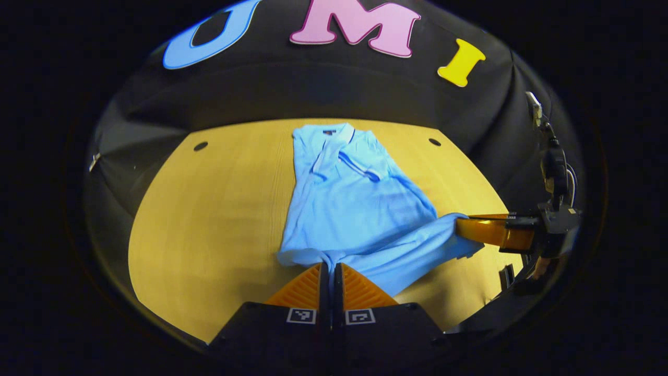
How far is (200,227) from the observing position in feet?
0.77

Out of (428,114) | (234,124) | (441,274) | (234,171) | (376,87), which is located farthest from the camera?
(428,114)

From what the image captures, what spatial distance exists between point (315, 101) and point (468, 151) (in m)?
0.85

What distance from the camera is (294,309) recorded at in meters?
0.06

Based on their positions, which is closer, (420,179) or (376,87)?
(420,179)

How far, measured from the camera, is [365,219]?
0.966 feet

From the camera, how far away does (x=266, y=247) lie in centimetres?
24.1

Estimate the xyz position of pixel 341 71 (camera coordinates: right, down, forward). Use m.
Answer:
(0.010, -0.389, 0.366)

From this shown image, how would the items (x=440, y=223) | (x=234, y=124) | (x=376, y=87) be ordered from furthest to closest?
(x=234, y=124) > (x=376, y=87) > (x=440, y=223)

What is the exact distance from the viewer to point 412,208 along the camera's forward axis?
314 mm

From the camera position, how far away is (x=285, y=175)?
0.35 meters

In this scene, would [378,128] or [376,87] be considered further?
[378,128]

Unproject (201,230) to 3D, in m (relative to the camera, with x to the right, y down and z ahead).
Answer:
(-0.256, 0.083, 0.233)

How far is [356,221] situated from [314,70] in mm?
456

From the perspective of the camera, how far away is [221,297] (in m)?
0.16

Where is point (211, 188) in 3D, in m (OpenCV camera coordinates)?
(-0.282, -0.007, 0.300)

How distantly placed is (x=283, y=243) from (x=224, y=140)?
1.416 ft

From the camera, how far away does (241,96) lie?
0.38 metres

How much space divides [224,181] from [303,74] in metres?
0.39

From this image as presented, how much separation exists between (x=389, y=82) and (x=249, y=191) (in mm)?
536

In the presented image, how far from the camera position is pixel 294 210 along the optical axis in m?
0.28

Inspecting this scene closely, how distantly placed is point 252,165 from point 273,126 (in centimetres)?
22.5

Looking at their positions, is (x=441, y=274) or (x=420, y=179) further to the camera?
(x=420, y=179)
